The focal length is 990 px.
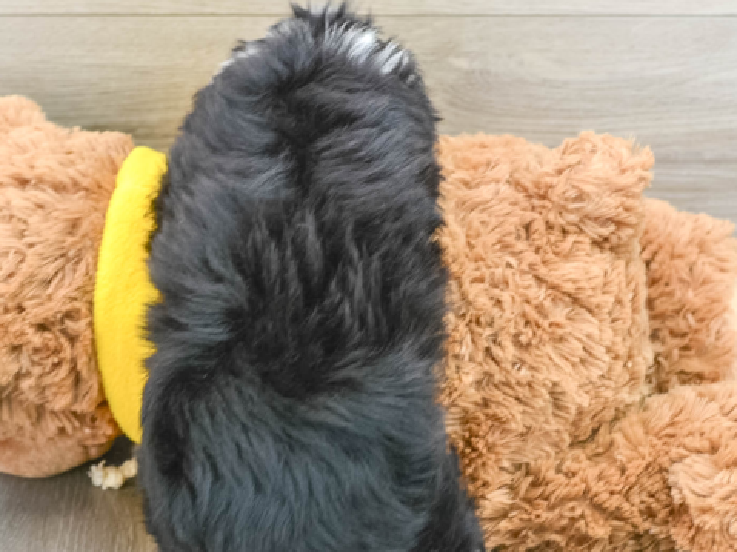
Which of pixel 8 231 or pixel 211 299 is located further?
pixel 8 231

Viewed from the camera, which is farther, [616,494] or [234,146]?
[616,494]

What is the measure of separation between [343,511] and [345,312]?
0.34 ft

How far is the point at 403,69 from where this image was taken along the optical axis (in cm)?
61

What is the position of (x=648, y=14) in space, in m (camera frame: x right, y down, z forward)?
(0.21, -0.20, 0.80)

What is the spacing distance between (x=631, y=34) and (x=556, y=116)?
0.27 feet

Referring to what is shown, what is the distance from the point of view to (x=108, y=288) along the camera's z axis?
628mm

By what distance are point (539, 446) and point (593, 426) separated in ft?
0.15

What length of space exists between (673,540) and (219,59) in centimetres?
48

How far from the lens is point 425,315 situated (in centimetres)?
55

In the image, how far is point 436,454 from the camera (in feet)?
1.82

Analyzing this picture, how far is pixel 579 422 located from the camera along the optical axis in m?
0.70

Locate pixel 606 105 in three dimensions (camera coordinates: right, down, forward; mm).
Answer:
(189, -137, 826)

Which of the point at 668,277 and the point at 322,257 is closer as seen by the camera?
the point at 322,257

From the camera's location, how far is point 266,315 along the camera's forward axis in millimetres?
521

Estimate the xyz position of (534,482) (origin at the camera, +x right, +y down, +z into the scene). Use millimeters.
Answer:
(112, 141, 693)

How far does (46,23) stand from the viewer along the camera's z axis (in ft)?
2.50

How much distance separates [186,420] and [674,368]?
0.41 meters

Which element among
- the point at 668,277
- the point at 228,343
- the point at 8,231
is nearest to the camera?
the point at 228,343

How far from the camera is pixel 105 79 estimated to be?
78cm

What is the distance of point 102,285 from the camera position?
629 millimetres

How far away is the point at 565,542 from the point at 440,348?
217mm

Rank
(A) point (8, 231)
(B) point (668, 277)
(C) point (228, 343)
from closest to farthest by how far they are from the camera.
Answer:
(C) point (228, 343) < (A) point (8, 231) < (B) point (668, 277)
